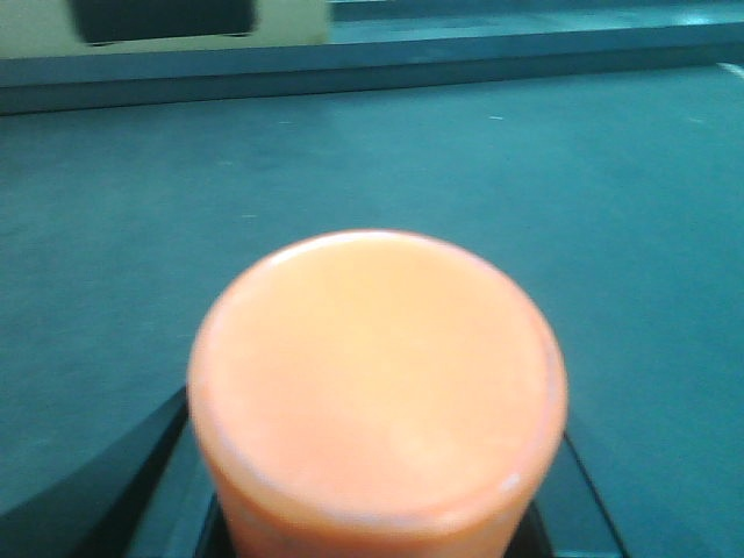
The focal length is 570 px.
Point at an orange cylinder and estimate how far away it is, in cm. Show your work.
Position in the image: (378, 395)
Edge pixels: (188, 394), (566, 394)
Size in pixels = 566 - 188 = 378 px
Actual size: about 5.1 cm
Depth = focal length * actual size / size in pixels = 570 * 5.1 / 378 = 7.7 cm
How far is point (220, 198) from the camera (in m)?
0.688
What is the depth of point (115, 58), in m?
0.787
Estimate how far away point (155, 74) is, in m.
0.813
